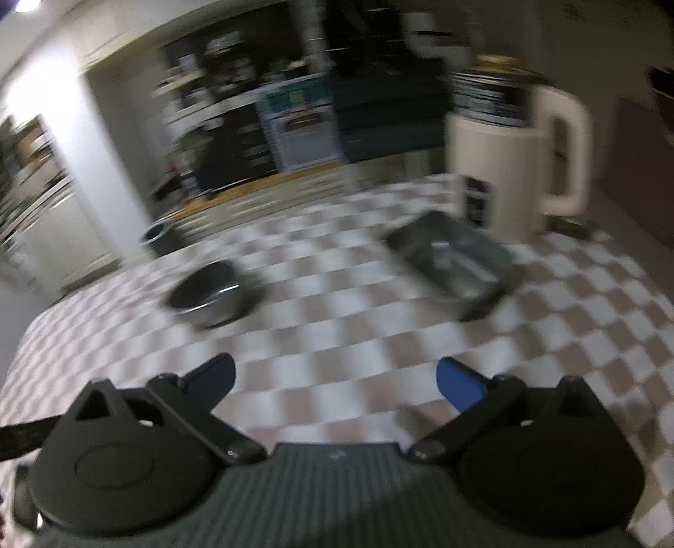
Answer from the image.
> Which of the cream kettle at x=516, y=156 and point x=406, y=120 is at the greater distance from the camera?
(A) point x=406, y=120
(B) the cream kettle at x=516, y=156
A
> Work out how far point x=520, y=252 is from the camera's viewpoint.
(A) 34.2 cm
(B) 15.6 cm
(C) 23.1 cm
A
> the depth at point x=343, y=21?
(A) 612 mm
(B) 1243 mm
B
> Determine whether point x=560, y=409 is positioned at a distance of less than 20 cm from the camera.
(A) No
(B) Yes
B
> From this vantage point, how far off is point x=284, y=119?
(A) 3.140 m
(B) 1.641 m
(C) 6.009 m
B
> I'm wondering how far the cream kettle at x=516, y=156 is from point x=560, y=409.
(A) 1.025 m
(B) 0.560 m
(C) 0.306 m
C
